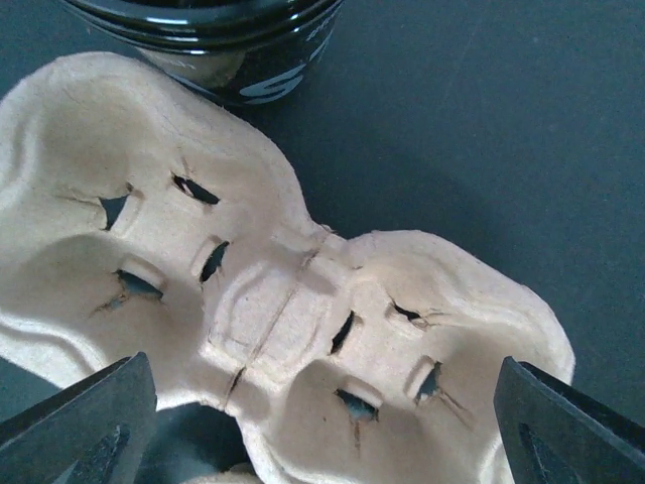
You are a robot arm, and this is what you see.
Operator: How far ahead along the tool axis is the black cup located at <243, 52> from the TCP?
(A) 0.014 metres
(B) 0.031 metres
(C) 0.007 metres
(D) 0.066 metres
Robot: B
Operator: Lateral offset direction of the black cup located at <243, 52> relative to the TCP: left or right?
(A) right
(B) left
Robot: B
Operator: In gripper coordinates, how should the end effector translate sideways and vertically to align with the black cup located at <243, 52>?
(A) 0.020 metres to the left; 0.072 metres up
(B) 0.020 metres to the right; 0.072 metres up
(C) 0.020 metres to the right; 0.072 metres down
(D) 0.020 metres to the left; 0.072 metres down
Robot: A
